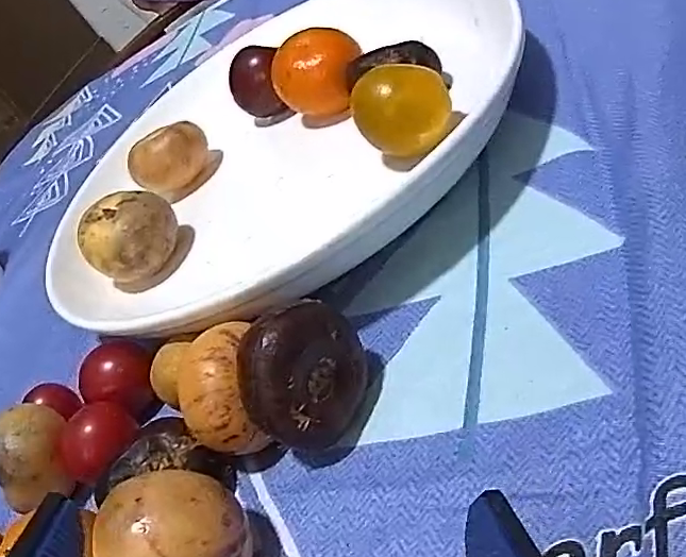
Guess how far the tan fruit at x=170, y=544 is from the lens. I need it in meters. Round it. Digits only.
0.15
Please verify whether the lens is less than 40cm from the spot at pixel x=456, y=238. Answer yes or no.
yes
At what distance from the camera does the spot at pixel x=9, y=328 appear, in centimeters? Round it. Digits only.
38
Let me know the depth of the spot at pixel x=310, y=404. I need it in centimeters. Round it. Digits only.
18
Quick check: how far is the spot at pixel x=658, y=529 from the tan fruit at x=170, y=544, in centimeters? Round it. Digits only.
11
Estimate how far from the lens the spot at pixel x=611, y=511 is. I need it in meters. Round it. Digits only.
0.13
